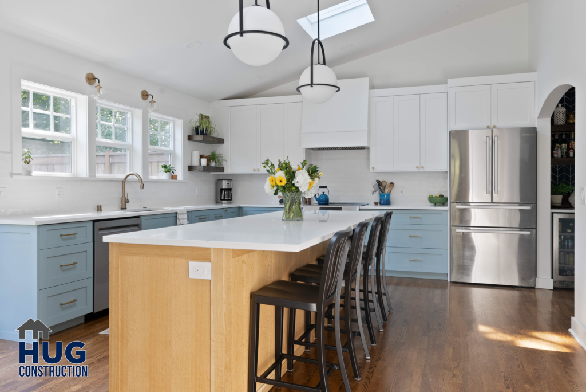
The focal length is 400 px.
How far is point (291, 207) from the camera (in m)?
3.18
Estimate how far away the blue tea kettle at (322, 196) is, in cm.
580.1
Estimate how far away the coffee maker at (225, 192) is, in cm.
644.5
